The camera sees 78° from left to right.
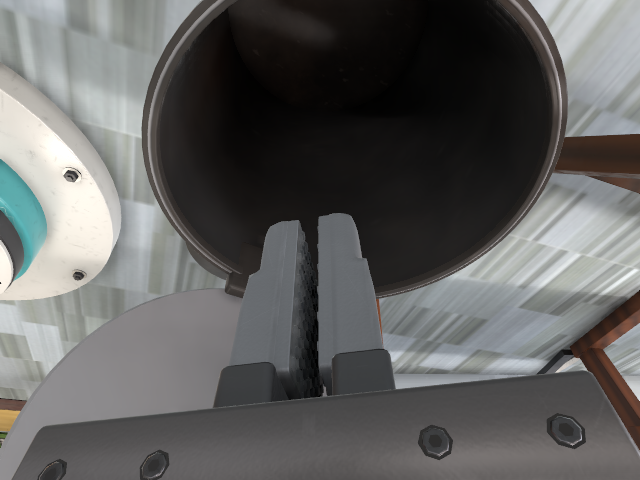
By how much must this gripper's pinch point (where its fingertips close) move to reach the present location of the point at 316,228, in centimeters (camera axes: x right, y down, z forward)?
(-0.4, -1.9, 25.3)

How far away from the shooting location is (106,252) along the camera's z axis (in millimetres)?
712

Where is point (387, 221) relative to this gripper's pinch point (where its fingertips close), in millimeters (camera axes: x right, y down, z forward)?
(65, -25, 248)

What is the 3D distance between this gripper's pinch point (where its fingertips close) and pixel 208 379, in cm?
16.4

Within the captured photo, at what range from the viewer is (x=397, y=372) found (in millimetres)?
1188

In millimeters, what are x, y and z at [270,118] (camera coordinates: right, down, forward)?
(-61, -150, 487)

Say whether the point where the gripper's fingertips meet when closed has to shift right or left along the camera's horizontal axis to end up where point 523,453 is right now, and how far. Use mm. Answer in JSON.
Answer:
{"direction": "right", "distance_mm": 27}

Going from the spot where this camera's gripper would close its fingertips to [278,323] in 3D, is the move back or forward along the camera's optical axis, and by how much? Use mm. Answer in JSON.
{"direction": "back", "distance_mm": 42}

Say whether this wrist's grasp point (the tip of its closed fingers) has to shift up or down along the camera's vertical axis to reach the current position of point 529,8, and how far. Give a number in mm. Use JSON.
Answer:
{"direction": "up", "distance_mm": 112}

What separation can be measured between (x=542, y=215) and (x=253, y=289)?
782mm

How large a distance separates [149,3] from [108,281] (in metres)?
0.58

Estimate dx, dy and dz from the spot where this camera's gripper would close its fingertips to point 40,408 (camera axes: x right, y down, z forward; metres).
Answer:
(-0.143, 0.078, 0.070)

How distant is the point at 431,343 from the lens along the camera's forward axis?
1072 mm

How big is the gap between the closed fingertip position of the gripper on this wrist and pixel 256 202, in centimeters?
25.0

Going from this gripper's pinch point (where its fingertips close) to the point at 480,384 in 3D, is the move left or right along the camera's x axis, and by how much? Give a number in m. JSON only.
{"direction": "right", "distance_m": 0.025}

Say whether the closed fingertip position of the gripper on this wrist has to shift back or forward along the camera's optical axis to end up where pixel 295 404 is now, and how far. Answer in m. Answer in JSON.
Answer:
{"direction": "back", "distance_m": 0.066}

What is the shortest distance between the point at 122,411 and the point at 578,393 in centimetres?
23.0

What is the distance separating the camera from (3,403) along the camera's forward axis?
1.24 metres

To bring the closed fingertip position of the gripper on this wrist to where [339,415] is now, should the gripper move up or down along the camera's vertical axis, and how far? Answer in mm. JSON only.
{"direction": "down", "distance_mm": 20}

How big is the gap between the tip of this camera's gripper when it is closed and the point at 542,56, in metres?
0.16
